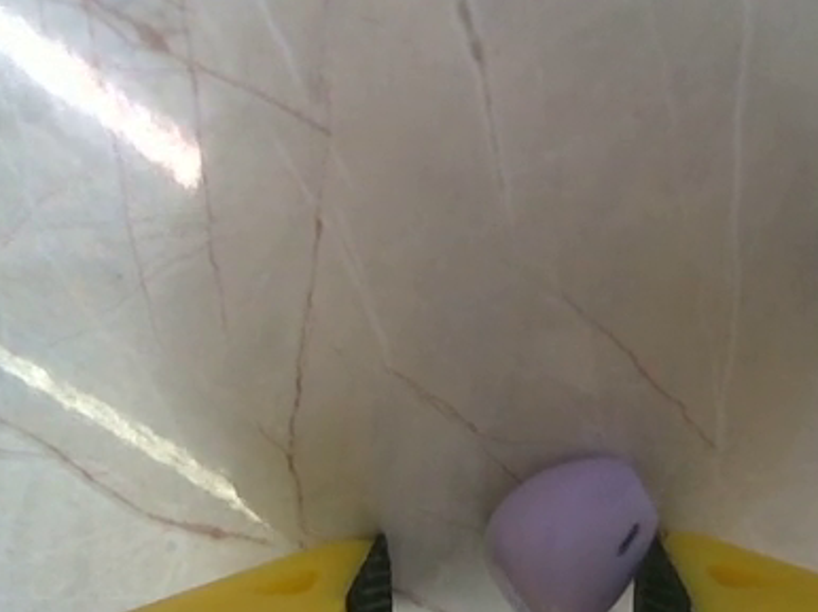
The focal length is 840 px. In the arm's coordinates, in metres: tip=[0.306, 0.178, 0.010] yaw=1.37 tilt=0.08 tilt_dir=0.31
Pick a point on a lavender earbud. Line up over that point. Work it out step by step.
Lavender earbud: pixel (568, 541)
Spot straight below the gripper: (511, 577)
Offset right in the picture: about 0.006 m
Offset up in the picture: about 0.011 m
Picture right, in the arm's axes = (cos(yaw), sin(yaw)) = (cos(1.37), sin(1.37)) = (0.199, 0.980)
Picture up, in the arm's axes = (-sin(yaw), cos(yaw)) = (-0.980, 0.199)
Move = offset right * picture right + offset up * picture up = 0.006 * (0.199, 0.980) + 0.011 * (-0.980, 0.199) = (-0.010, 0.008) m
New position = tip + move = (0.306, 0.178) + (-0.010, 0.008) = (0.296, 0.186) m
Distance to move = sqrt((-0.010)^2 + 0.008^2) = 0.013 m
Lined up before moving (within 0.02 m)? 0.013 < 0.02, so yes
